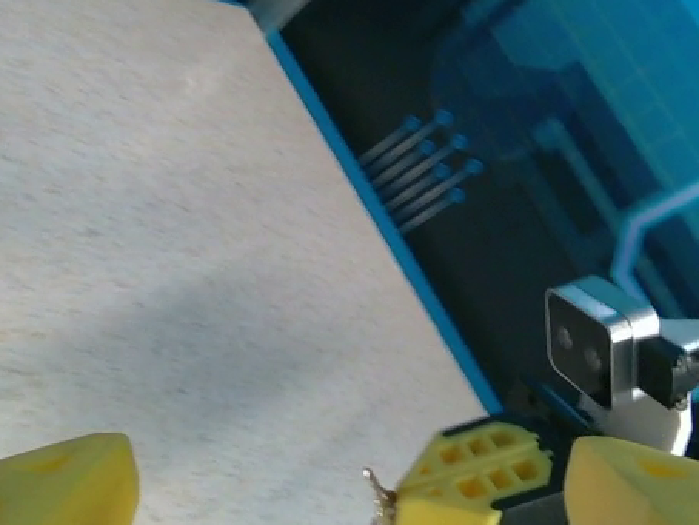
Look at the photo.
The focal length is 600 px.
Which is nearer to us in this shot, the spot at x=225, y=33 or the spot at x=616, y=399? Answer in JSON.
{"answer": "spot at x=616, y=399"}
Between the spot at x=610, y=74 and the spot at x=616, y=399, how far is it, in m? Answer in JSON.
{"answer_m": 0.534}
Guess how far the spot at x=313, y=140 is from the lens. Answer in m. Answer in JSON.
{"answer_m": 0.749}
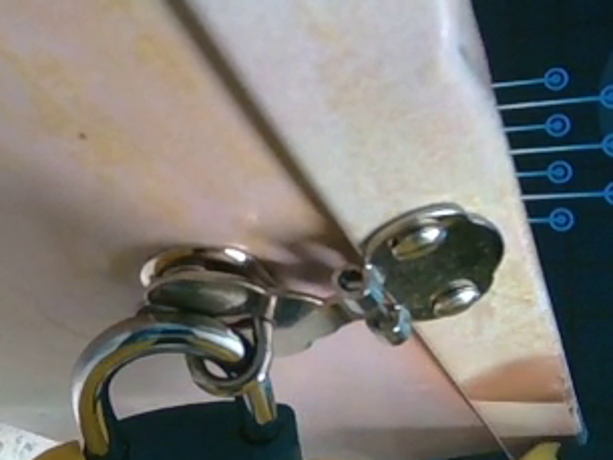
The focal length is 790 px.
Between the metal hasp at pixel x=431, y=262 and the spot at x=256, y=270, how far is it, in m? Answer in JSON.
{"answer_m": 0.016}
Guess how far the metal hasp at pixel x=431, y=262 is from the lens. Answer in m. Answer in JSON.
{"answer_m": 0.071}
